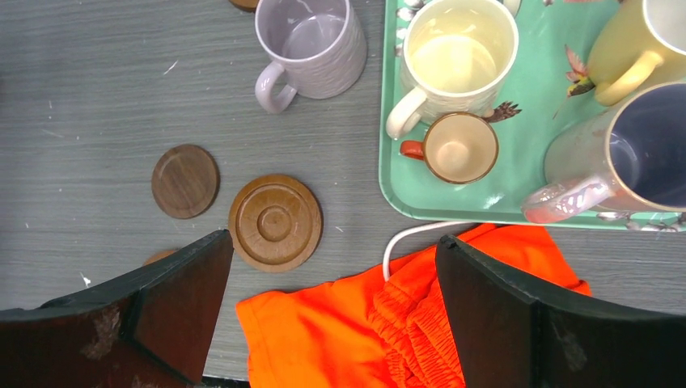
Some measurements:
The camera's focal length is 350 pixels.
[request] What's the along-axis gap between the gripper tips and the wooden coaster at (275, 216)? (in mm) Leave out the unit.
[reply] 156
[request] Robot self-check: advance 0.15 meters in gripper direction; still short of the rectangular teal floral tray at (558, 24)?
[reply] Yes
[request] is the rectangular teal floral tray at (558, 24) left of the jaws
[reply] No
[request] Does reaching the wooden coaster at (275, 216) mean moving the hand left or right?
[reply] left
